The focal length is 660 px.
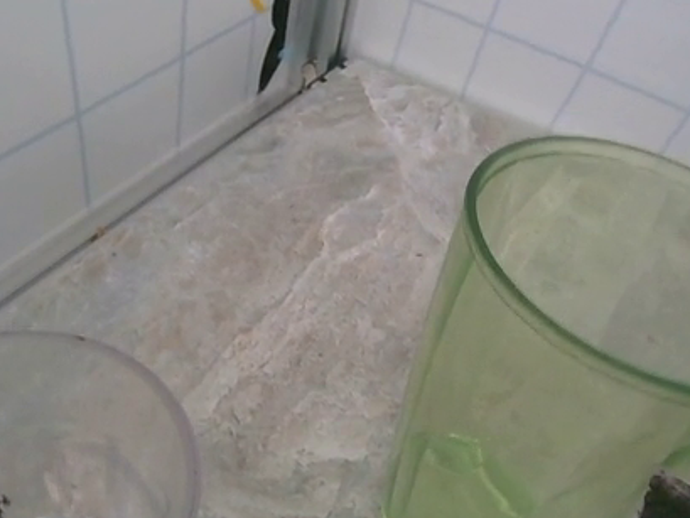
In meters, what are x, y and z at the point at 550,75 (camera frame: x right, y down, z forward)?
(0.144, -0.129, 0.477)

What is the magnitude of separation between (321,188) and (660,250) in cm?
22.0

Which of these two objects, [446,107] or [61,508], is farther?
[446,107]

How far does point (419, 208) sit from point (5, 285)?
0.742 ft

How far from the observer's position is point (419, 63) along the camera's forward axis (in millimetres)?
517

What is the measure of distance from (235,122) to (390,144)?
0.13 metres

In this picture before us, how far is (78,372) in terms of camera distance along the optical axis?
0.543ft

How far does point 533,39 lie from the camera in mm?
469

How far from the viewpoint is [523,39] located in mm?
473

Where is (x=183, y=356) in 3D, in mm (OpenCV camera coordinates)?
(-68, 41, 274)

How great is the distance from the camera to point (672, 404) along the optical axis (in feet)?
0.39

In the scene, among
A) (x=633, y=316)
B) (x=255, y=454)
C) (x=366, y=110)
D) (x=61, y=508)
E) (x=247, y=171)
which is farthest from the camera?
(x=366, y=110)

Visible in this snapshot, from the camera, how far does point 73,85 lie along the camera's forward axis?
1.084 ft

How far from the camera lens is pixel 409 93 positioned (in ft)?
1.55

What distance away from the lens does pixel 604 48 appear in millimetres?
451

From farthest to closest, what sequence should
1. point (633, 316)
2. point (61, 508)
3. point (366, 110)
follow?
point (366, 110) → point (61, 508) → point (633, 316)

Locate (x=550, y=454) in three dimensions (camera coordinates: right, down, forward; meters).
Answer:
(0.045, 0.043, 0.146)

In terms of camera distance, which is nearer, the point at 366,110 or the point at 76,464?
the point at 76,464

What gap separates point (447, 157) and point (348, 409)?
0.20 metres

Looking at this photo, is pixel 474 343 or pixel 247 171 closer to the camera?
pixel 474 343

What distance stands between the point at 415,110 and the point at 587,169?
0.941 ft

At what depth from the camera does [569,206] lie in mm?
184

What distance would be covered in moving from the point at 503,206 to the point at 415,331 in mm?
142
